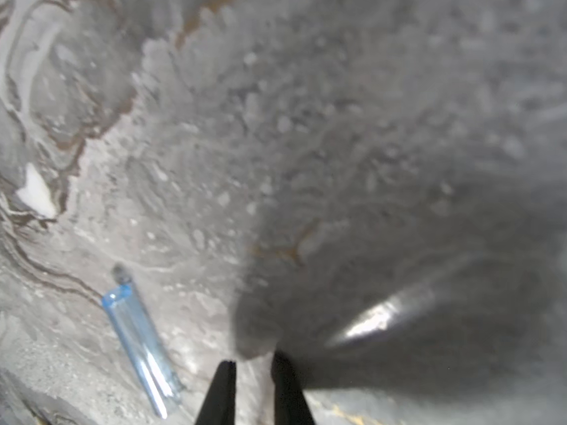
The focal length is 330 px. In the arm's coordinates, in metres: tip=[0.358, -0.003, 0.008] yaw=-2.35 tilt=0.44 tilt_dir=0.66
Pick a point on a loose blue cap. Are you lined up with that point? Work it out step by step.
Loose blue cap: at (142, 338)
Spot straight below the gripper: (265, 378)
Error right in the picture ≈ -0.047 m
Error up in the picture ≈ -0.007 m (measured parallel to the ground, though from here the point appears above the landing spot)
Picture right, in the arm's axes = (cos(yaw), sin(yaw)) = (cos(-2.35), sin(-2.35)) = (-0.703, -0.711)
Picture up, in the arm's axes = (-sin(yaw), cos(yaw)) = (0.711, -0.703)
Move = error right × picture right + error up × picture up = -0.047 × (-0.703, -0.711) + (-0.007) × (0.711, -0.703) = (0.028, 0.038) m
New position = tip + move = (0.358, -0.003) + (0.028, 0.038) = (0.386, 0.035) m
Distance to move = √(0.028² + 0.038²) = 0.047 m
Lined up (within 0.02 m)? 0.047 ≥ 0.02, so no
